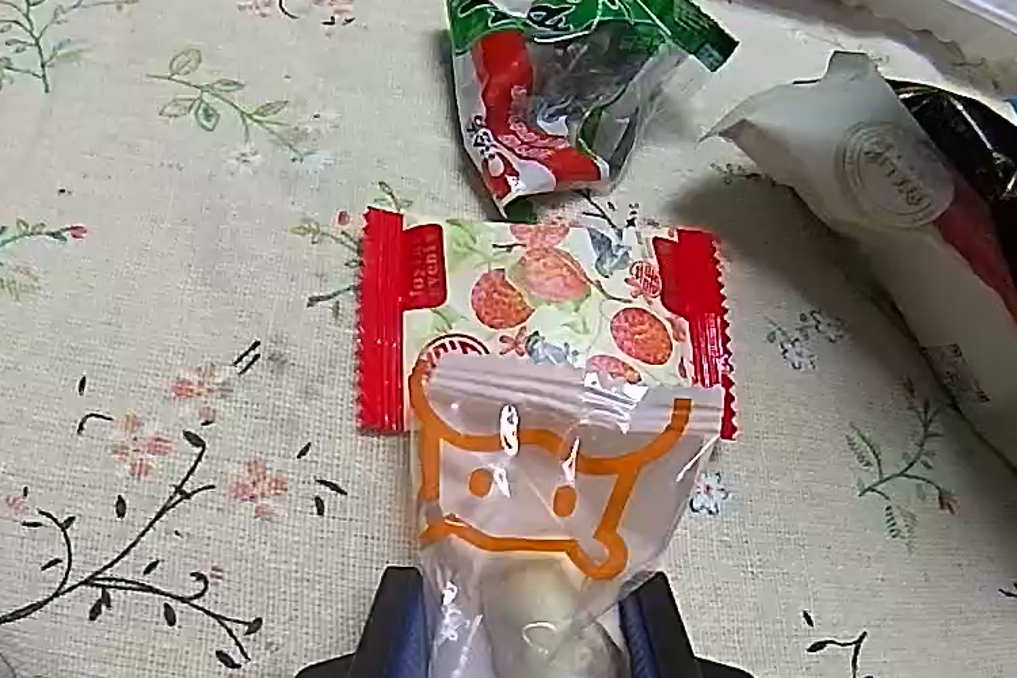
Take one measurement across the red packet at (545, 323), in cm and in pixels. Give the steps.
Physical span ≈ 6.3 cm
Edges: (358, 321), (725, 325)
Span in the image = √((725 − 358)² + (325 − 321)²) = 367 px
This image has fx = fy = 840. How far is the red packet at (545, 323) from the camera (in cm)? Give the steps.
Depth = focal length × physical span ÷ span in the image = 840 × 6.3 ÷ 367 = 14.4 cm
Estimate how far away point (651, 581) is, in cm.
10.7
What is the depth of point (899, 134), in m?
0.15
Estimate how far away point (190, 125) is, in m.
0.15
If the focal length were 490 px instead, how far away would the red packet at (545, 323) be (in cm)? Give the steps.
Depth = focal length × physical span ÷ span in the image = 490 × 6.3 ÷ 367 = 8.4 cm
